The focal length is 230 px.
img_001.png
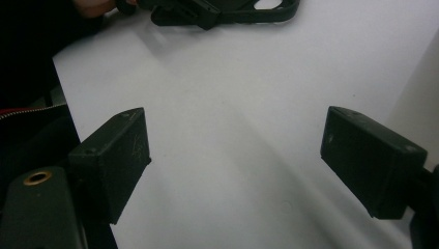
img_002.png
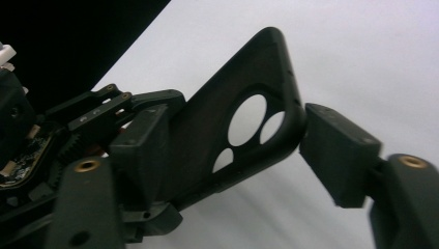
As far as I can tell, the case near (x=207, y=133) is 135mm from the camera.
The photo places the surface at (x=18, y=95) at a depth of 142mm.
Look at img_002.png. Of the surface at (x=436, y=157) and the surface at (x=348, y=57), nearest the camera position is the surface at (x=436, y=157).
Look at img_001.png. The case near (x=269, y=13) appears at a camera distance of 207mm.
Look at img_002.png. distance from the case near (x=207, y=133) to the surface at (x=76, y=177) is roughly 79mm
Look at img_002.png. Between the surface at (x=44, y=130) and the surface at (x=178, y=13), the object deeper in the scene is the surface at (x=178, y=13).
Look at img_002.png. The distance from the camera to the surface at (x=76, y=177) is 64mm.
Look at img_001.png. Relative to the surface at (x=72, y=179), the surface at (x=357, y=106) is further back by 80mm.
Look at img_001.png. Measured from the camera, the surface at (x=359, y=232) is 115mm away.
